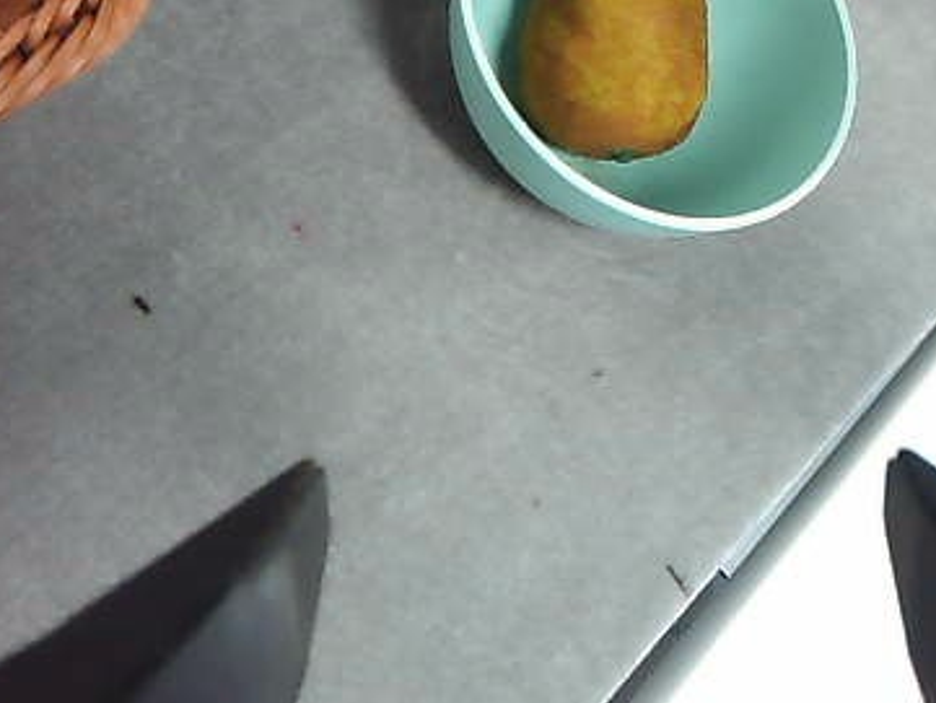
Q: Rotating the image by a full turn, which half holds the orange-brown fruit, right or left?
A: right
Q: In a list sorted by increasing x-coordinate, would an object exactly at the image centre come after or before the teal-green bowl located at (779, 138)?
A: before
